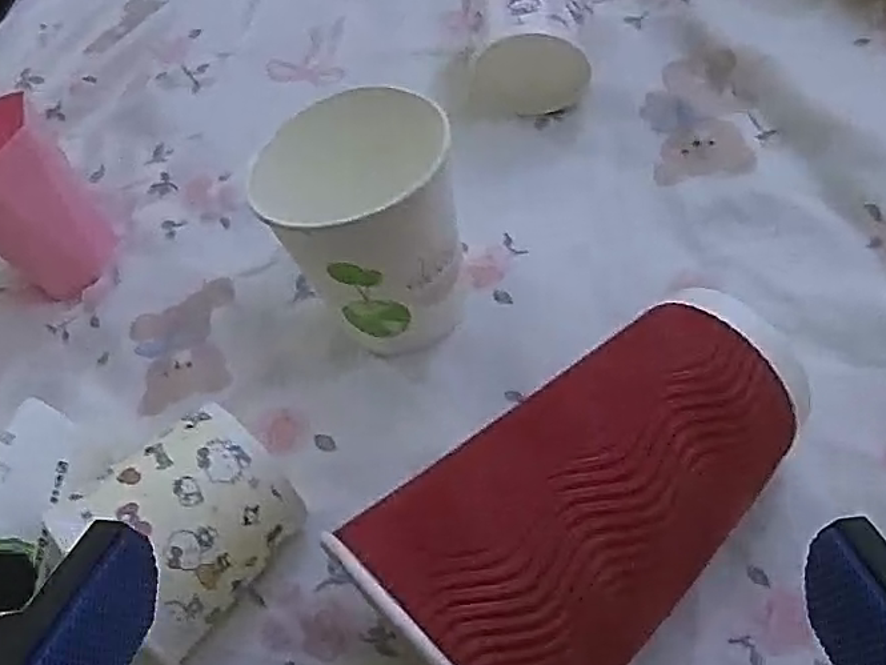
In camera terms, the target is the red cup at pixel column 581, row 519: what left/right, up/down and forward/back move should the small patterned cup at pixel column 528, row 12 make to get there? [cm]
right: 0 centimetres, down: 17 centimetres, back: 15 centimetres
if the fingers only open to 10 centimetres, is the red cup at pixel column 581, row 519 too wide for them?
no
